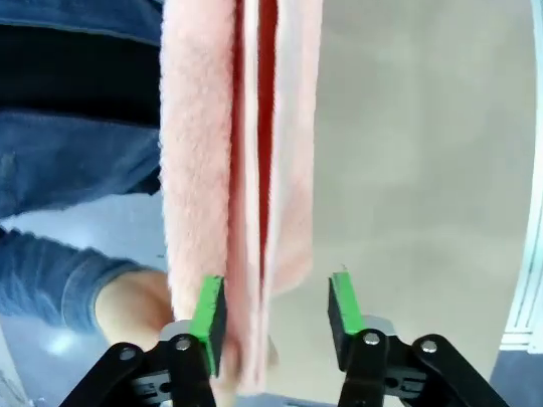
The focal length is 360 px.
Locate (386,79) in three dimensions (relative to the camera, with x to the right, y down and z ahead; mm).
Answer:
(174, -187, 511)

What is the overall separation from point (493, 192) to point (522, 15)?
0.29 m

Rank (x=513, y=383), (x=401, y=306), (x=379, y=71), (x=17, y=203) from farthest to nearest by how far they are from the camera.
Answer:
(x=513, y=383), (x=401, y=306), (x=379, y=71), (x=17, y=203)

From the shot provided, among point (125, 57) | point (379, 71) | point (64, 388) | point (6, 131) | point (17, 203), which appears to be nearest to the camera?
point (6, 131)

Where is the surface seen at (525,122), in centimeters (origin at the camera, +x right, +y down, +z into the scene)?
(38.9, -12.4, 45.5)

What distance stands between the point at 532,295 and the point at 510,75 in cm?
47.9

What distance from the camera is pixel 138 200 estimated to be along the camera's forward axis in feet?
5.76

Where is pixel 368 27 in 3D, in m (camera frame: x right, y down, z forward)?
(0.148, -0.270, 0.501)

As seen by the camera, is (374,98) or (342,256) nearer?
(374,98)

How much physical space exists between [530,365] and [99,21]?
207.2 centimetres

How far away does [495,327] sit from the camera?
53.1cm

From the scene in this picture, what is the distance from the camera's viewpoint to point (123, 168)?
0.51m

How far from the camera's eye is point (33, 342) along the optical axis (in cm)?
244.1

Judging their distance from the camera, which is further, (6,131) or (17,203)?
(17,203)

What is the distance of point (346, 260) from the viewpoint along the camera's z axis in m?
0.59

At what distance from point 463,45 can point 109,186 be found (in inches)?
22.64

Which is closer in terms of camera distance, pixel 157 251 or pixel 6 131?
pixel 6 131

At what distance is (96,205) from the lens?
6.098 feet

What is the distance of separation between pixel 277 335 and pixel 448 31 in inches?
23.78

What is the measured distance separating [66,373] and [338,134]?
9.539 ft

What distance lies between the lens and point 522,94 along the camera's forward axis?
0.45m

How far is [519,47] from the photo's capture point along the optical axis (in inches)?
17.01

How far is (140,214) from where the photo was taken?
69.83 inches
